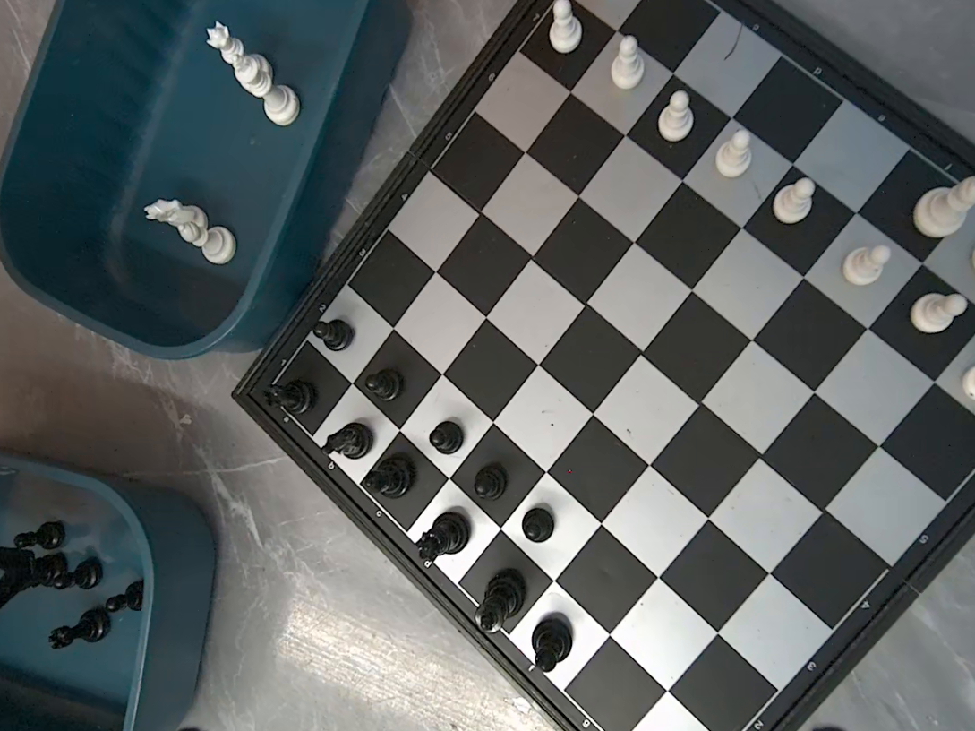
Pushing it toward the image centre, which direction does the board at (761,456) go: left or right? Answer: left
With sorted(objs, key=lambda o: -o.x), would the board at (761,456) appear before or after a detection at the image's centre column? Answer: before
